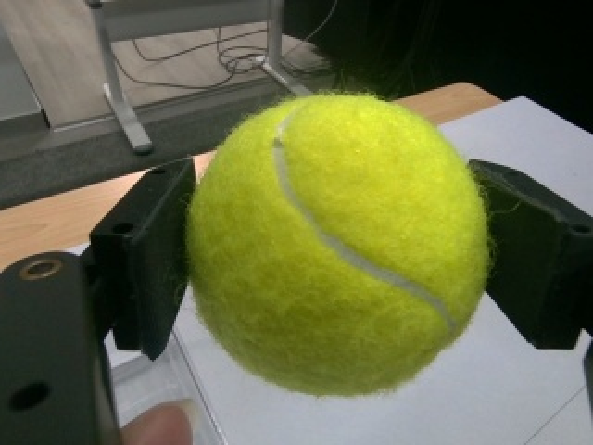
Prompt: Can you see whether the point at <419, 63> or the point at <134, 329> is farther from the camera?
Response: the point at <419, 63>

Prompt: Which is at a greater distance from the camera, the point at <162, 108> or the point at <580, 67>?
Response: the point at <162, 108>

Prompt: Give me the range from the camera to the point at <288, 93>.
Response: 198.1 cm

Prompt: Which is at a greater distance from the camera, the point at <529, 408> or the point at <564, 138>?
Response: the point at <564, 138>

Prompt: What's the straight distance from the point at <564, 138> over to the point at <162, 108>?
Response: 163.3 cm

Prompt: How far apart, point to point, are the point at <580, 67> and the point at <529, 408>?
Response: 118.1 cm

